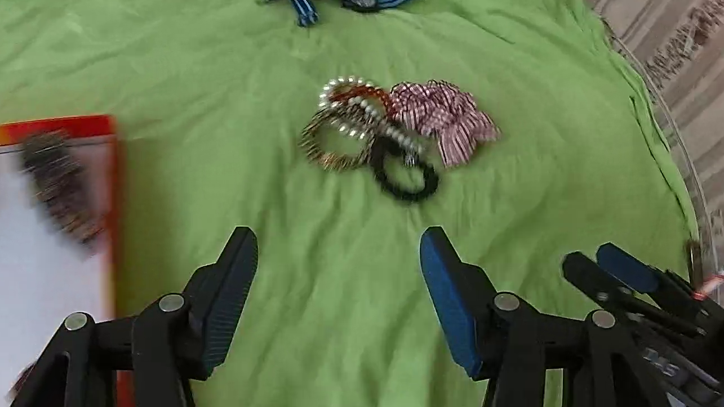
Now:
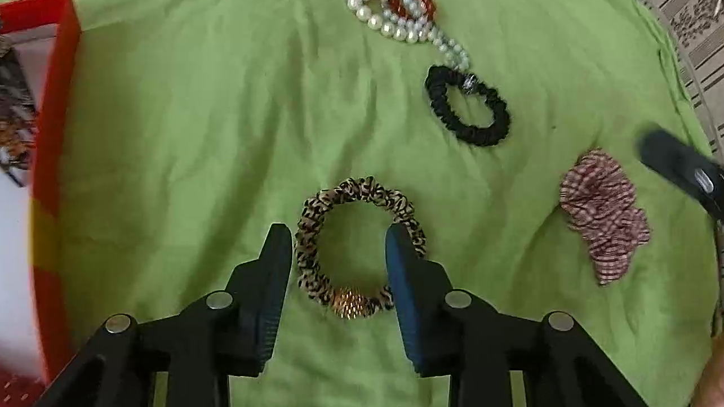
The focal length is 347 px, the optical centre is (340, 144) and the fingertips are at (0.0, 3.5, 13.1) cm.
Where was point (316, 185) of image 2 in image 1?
[294, 259]
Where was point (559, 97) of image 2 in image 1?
[510, 169]
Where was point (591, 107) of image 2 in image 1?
[545, 173]
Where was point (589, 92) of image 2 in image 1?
[545, 158]
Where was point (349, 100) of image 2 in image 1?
[319, 197]
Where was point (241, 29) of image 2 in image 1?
[242, 147]
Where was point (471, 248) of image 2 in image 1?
[405, 307]
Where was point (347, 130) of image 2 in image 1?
[317, 218]
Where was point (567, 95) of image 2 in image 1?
[519, 166]
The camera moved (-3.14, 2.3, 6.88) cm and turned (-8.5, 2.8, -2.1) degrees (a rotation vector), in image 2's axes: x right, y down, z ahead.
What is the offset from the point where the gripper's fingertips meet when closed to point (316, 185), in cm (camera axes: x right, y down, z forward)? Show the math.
Match in image 1: (294, 259)
Lens distortion: small
Without the rotation = (294, 259) rotated by (8.5, -2.8, 2.1) degrees = (275, 203)
Parallax in x = 275 − 316 = -41 px
Pixels from centre = 275 − 340 = -65 px
Depth = (focal length × move right − pixels from centre × move ahead) ÷ parallax = (347 × (-3.14) − (-65) × 6.88) ÷ (-41) = (-1089.58 − (-447.2)) ÷ (-41) = -642.38 ÷ (-41) = 15.7 cm
Right of the camera = (x − centre x) × depth ÷ focal length = (316 − 340) × 15.7 ÷ 347 = -1.1 cm
Down from the camera = (y − centre y) × depth ÷ focal length = (185 − 144) × 15.7 ÷ 347 = 1.9 cm
From the fingertips = (right, down, depth) − fingertips = (-1.1, 1.9, 15.7) − (0.0, 3.5, 13.1) = (-1.1, -1.6, 2.6) cm
Would the fingertips close on that exact spot? no
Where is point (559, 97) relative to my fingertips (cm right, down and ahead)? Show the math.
Match in image 1: (510, 169)
Lens distortion: too large to triangulate
Depth by eye ≈ 22.8 cm
Right of the camera ≈ 17.0 cm
Down from the camera ≈ -3.6 cm
From the fingertips = (right, down, depth) − fingertips = (17.0, -3.6, 22.8) − (0.0, 3.5, 13.1) = (17.0, -7.1, 9.7) cm
Would the fingertips close on that exact spot? no
